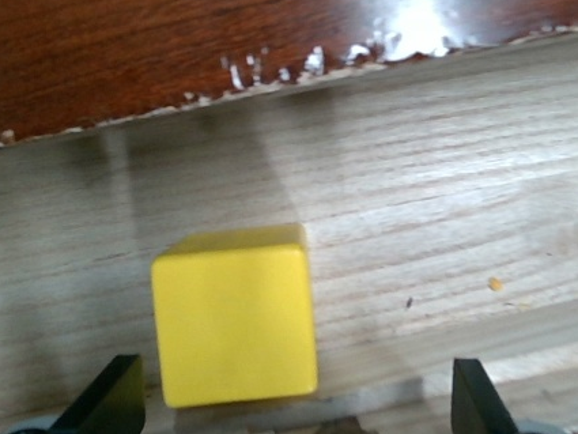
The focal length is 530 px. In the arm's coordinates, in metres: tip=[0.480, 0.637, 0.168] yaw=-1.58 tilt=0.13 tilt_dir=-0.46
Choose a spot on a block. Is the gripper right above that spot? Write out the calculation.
Block: pixel (234, 314)
Going straight down, the gripper lands at: (303, 366)
Gap right in the image ≈ -0.021 m
Gap up in the image ≈ 0.018 m
Image right, in the arm's axes = (cos(yaw), sin(yaw)) = (cos(-1.58), sin(-1.58)) = (-0.009, -1.000)
Image up, in the arm's axes = (-sin(yaw), cos(yaw)) = (1.000, -0.009)
Move = gap right × image right + gap up × image up = -0.021 × (-0.009, -1.000) + 0.018 × (1.000, -0.009) = (0.018, 0.021) m
Goal = tip + move = (0.480, 0.637) + (0.018, 0.021) = (0.498, 0.658) m
Distance to move = √(0.018² + 0.021²) = 0.028 m
Lined up (within 0.02 m)? 0.028 ≥ 0.02, so no
